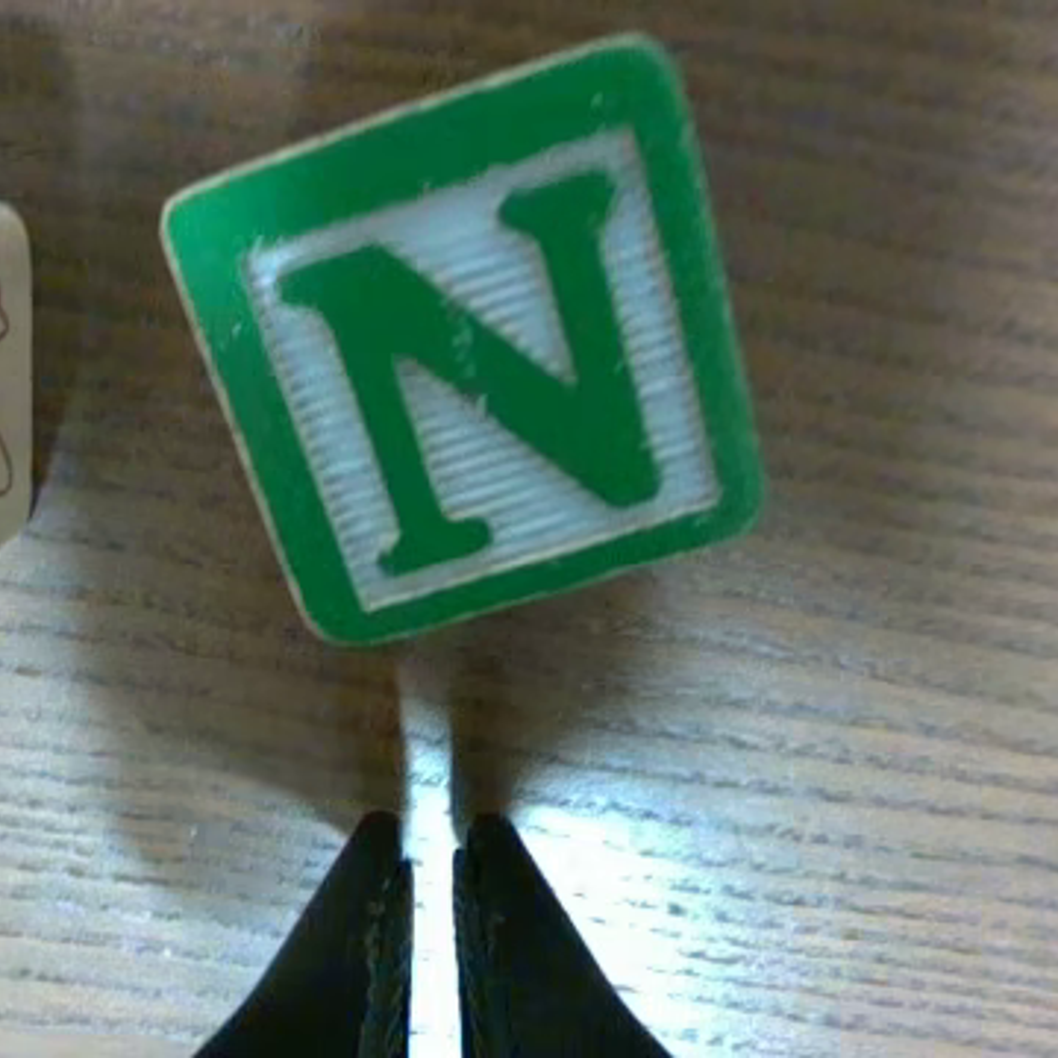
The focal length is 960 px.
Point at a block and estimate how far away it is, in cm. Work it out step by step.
Pixel: (448, 268)
Endpoints: (236, 432), (721, 270)
Size in the image = sqrt((721 - 236)**2 + (432 - 270)**2) = 511 px
Actual size ~ 3.0 cm
Depth = focal length * actual size / size in the image = 960 * 3.0 / 511 = 5.6 cm
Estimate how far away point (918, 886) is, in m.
0.10
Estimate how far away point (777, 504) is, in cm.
9.0
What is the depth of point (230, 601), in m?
0.09
